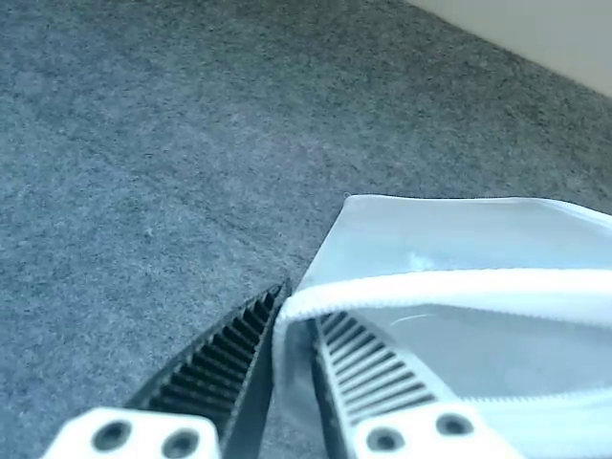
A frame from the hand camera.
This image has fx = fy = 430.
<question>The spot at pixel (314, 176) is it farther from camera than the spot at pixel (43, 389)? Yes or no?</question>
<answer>yes</answer>
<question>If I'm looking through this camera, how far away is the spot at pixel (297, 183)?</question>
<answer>31.3 centimeters</answer>
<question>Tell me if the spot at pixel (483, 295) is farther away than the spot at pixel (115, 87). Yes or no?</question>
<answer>no</answer>
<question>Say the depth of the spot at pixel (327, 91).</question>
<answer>36.1 centimeters</answer>
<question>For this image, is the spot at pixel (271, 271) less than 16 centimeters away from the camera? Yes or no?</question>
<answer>no</answer>
